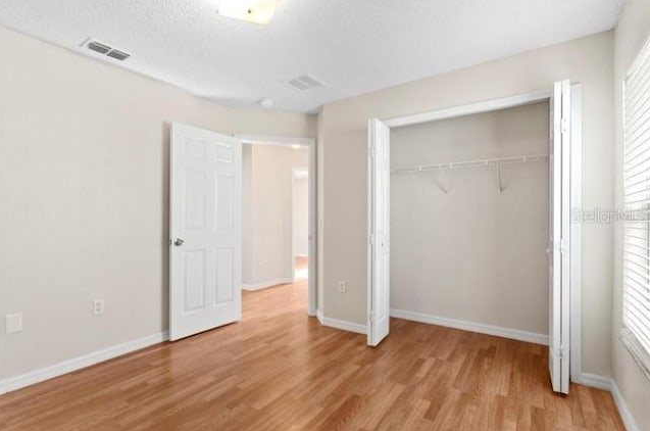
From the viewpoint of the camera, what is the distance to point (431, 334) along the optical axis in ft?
11.2

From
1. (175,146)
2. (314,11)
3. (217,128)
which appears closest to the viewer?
(314,11)

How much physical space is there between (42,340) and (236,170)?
2.26 meters

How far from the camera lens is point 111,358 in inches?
113

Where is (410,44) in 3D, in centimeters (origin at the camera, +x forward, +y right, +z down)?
(253, 65, -130)

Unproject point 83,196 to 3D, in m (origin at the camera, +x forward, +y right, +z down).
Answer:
(2.71, -1.97, -0.15)

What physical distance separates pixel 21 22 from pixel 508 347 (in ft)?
15.0

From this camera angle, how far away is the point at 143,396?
2.25 metres

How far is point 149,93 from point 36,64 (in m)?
0.85

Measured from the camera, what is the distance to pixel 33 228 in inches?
95.8

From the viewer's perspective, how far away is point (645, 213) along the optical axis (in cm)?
172

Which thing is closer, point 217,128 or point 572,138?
point 572,138

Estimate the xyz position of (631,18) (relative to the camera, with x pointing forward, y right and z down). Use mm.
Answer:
(1948, 1785, -1145)

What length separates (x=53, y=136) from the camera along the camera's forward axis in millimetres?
2552

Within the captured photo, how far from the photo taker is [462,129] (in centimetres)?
359

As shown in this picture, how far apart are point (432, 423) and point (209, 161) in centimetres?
304

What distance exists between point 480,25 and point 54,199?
335 centimetres

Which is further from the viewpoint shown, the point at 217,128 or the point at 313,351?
the point at 217,128

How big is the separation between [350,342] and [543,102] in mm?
2860

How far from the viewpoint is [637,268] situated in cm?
183

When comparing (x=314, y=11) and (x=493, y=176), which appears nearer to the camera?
(x=314, y=11)

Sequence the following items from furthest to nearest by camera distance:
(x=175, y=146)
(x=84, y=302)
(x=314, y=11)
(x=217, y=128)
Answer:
(x=217, y=128) > (x=175, y=146) > (x=84, y=302) > (x=314, y=11)

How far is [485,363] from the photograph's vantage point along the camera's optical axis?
2.76 m
